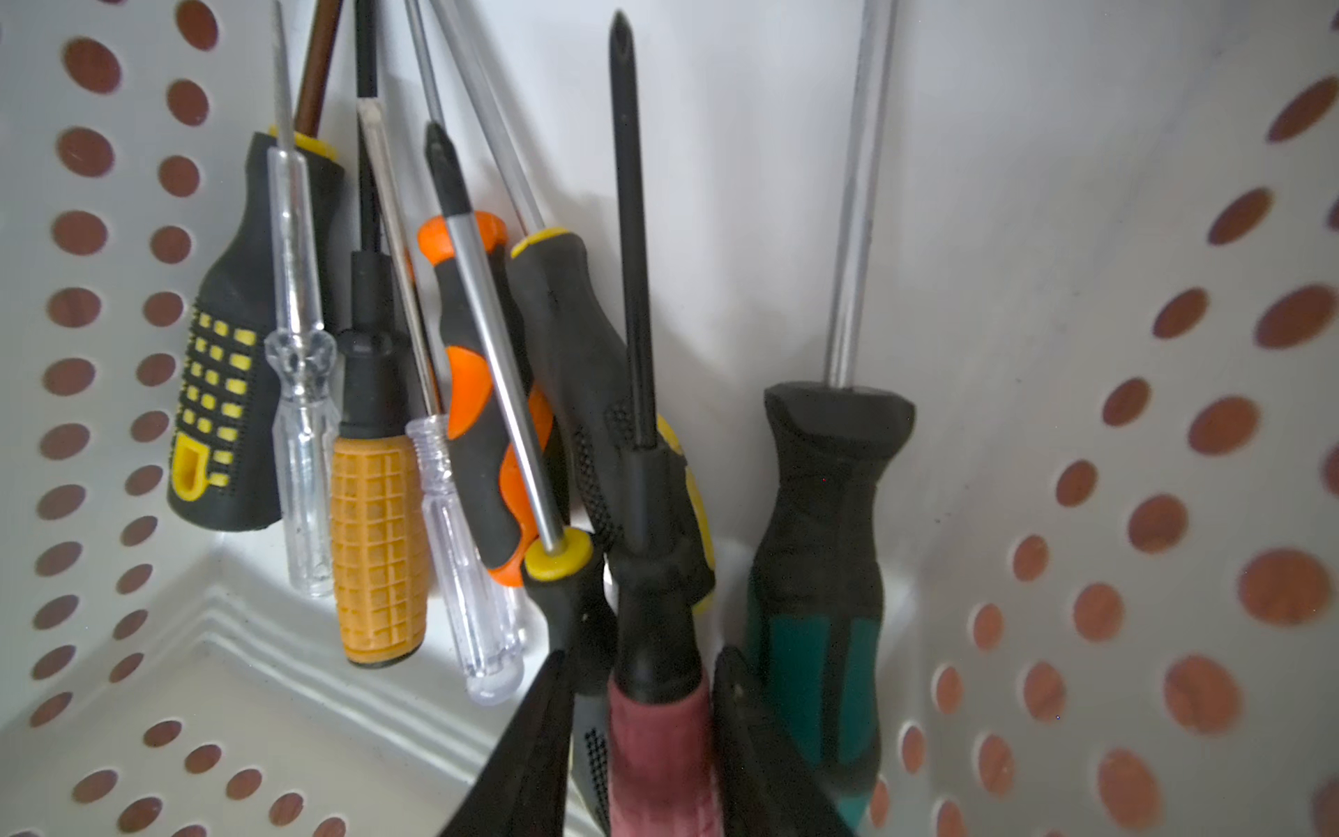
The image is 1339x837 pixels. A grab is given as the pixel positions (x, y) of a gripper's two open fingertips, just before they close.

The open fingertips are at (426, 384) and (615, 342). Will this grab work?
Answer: Yes

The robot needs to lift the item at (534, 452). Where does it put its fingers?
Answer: [[435, 444], [625, 347]]

